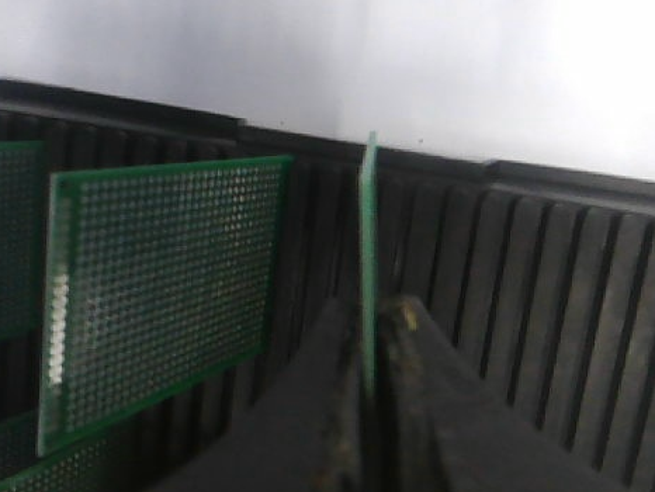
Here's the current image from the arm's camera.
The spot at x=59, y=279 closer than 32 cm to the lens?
yes

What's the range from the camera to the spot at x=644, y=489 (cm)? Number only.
20.3

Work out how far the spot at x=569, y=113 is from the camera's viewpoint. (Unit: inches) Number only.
8.6

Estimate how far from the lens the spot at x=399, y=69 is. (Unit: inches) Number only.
9.0

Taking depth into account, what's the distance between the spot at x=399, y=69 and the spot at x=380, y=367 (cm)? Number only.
14.4

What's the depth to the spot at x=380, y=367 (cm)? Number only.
10.8

